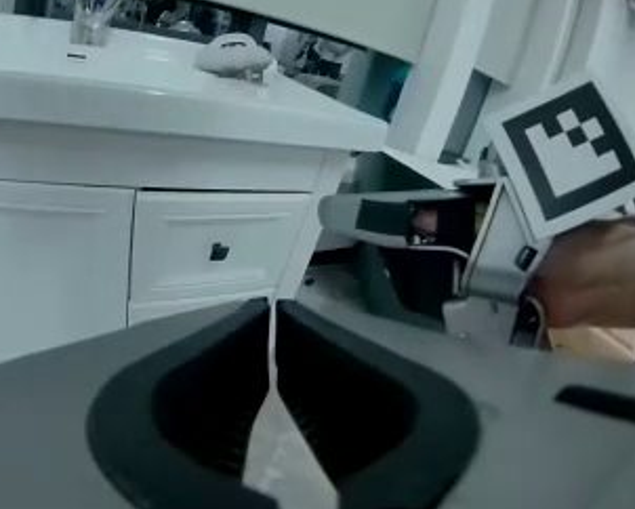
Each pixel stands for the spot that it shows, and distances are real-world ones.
[INFO] Distance (point column 253, row 15, point column 7, row 221): 95.5 cm
[INFO] point column 253, row 15 vs point column 537, row 163 farther: Point column 253, row 15
[INFO] point column 453, row 38 depth (from camera): 112.6 cm
[INFO] closer to camera (point column 255, row 26 vs point column 7, row 221): Point column 7, row 221
